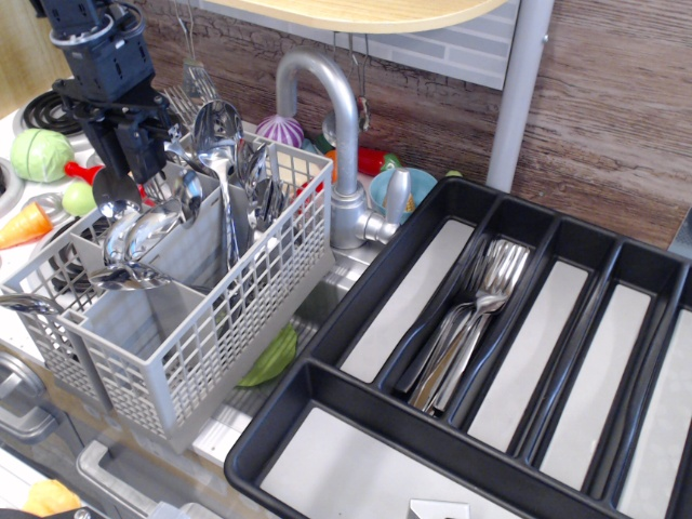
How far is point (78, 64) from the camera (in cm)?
42.4
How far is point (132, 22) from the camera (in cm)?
43.3
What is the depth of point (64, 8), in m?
0.396
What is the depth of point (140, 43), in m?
0.443
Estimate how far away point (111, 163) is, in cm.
48.3
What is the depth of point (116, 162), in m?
0.486
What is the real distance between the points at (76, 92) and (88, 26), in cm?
6.0
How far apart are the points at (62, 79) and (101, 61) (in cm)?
6.8
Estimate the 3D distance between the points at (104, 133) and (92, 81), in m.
0.049
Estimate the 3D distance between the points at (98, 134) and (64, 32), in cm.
7.9
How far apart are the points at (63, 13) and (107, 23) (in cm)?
2.7
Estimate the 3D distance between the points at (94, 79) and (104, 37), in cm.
3.0
